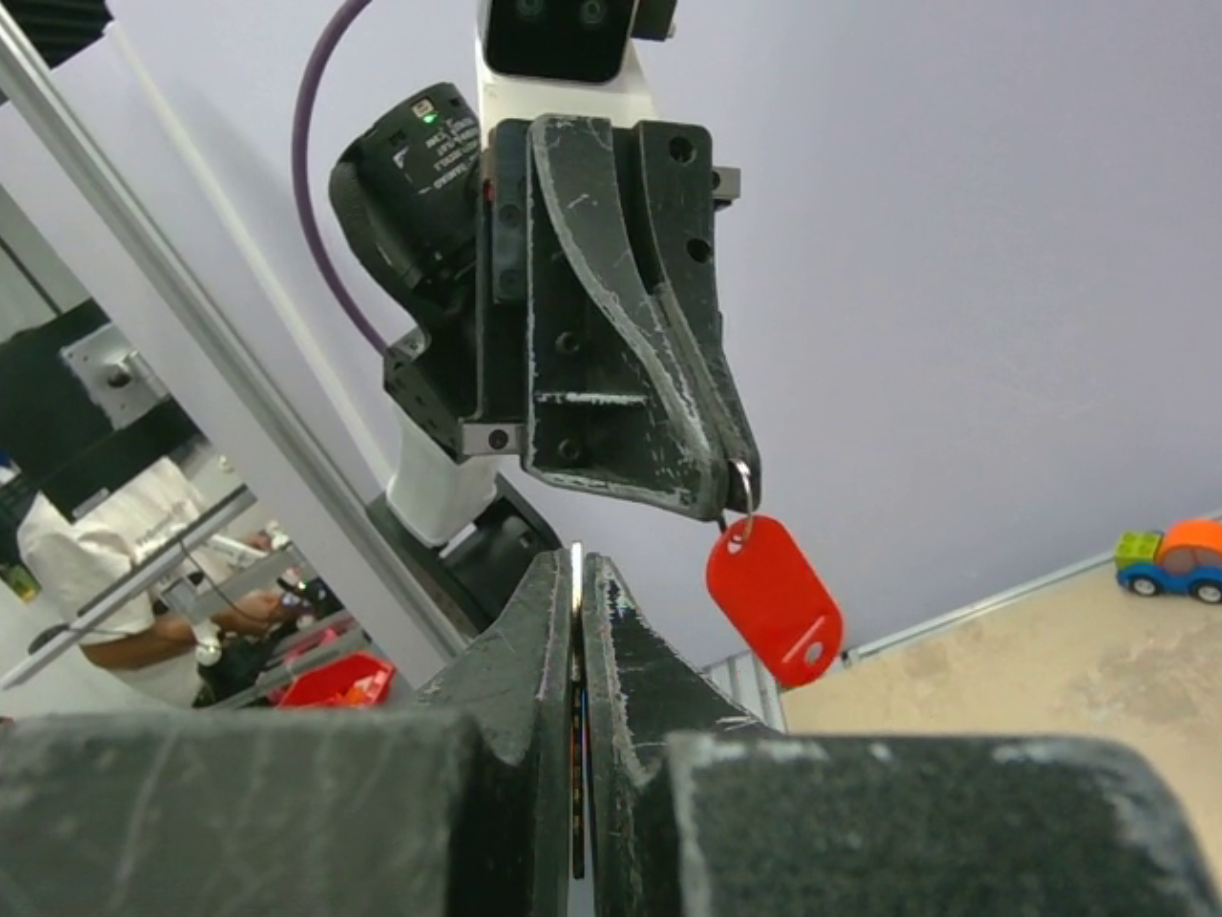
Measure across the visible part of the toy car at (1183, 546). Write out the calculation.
True span ≈ 6.0 cm
Edges: (1183, 522), (1183, 591)
Apparent span = 591 - 522 = 69 px
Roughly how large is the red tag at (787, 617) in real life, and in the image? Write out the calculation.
True span ≈ 3.2 cm
Edges: (727, 532), (824, 669)
Apparent span = sqrt((824 - 727)^2 + (669 - 532)^2) = 168 px
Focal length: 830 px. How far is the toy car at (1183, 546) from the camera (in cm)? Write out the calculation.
Distance = focal length * true span / apparent span = 830 * 6.0 / 69 = 72.2 cm
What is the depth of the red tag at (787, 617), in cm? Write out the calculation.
Distance = focal length * true span / apparent span = 830 * 3.2 / 168 = 15.8 cm
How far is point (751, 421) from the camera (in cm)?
81.6
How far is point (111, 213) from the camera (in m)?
0.705
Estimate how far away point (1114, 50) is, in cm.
65.3
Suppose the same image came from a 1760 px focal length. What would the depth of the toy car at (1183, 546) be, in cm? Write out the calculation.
Distance = focal length * true span / apparent span = 1760 * 6.0 / 69 = 153.0 cm
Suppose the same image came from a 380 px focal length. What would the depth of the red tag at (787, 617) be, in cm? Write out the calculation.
Distance = focal length * true span / apparent span = 380 * 3.2 / 168 = 7.2 cm
